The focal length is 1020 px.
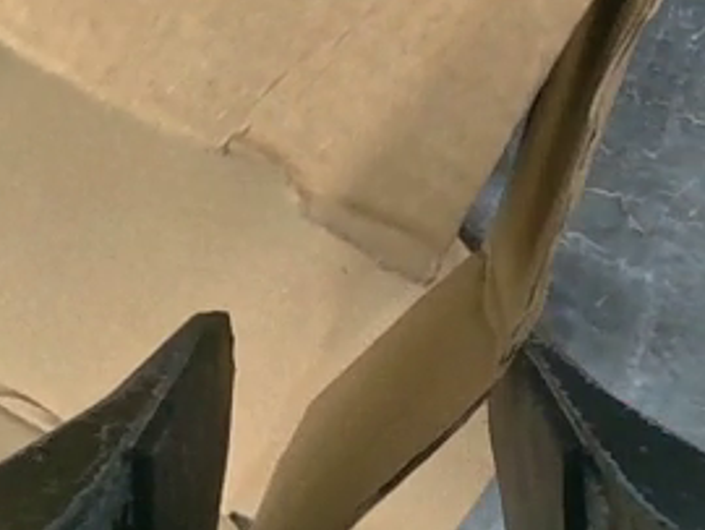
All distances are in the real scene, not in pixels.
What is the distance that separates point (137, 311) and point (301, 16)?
0.435 feet

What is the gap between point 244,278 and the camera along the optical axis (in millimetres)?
220

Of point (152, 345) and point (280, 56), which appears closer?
point (280, 56)

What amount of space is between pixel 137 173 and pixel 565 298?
93 millimetres

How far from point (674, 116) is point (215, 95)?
11.7 cm

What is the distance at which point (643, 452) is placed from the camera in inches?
3.70

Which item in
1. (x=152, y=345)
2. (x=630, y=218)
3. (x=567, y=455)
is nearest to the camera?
(x=567, y=455)

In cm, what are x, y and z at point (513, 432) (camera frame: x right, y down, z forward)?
(2.0, 2.1, 12.8)

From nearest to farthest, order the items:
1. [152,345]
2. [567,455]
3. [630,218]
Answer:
[567,455] → [630,218] → [152,345]

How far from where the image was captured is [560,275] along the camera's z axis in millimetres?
208

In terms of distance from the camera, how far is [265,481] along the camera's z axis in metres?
0.234

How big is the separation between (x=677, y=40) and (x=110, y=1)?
0.122 metres

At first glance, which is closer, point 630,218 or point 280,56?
point 280,56

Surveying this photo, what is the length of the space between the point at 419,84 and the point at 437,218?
14 millimetres

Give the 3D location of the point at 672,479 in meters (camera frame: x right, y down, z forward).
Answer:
(0.028, 0.018, 0.088)

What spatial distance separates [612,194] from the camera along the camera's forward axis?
20.1 cm

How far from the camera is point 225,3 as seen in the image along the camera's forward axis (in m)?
0.106

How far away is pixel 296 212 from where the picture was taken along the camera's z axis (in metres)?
0.213

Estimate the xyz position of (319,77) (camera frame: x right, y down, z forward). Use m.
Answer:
(-0.003, -0.020, 0.106)

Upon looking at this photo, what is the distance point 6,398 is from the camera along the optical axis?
9.39 inches

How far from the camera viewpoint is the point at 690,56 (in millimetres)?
191
